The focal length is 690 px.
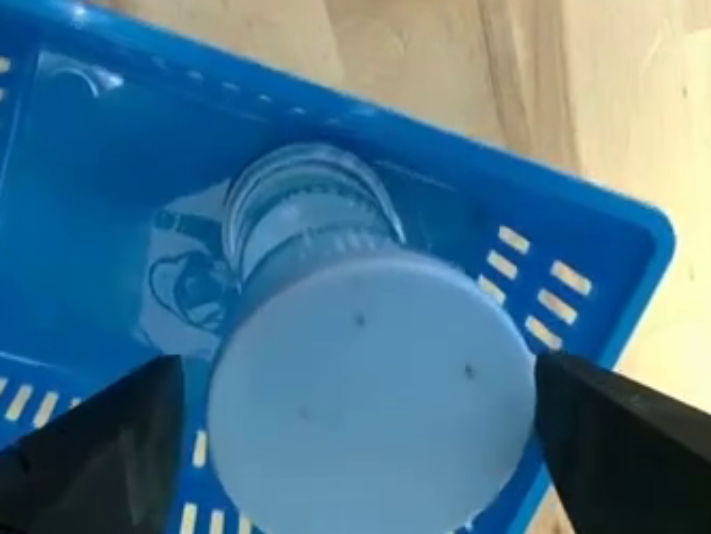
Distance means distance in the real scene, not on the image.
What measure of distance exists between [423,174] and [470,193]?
15 millimetres

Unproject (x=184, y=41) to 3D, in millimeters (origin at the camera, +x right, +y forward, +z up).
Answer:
(-30, 119, 39)

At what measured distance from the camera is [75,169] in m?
0.174

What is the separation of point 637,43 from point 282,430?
0.498ft

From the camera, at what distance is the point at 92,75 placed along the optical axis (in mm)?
167

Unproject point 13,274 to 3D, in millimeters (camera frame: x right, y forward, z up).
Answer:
(-92, 181, -2)

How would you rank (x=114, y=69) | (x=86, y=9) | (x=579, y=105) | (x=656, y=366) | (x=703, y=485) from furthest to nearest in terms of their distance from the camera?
1. (x=656, y=366)
2. (x=579, y=105)
3. (x=114, y=69)
4. (x=86, y=9)
5. (x=703, y=485)

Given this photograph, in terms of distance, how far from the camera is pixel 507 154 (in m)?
0.132

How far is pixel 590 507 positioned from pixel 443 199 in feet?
0.363

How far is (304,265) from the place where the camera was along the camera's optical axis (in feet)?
0.311

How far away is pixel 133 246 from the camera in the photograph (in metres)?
0.183

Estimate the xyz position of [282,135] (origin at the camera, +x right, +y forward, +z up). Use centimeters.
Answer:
(-1.9, 17.8, 3.4)

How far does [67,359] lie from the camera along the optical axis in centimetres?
19.1

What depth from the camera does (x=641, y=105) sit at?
196 mm

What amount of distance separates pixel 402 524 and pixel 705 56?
16.0 cm

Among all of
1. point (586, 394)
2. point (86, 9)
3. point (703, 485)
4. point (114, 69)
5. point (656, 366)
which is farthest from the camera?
point (656, 366)

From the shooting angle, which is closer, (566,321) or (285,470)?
(285,470)

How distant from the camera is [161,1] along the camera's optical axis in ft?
0.549

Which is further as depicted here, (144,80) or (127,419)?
(144,80)

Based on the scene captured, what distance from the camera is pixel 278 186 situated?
0.531ft

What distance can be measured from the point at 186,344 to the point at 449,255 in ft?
0.258

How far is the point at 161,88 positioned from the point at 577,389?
124 mm

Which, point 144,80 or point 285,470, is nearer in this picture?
point 285,470
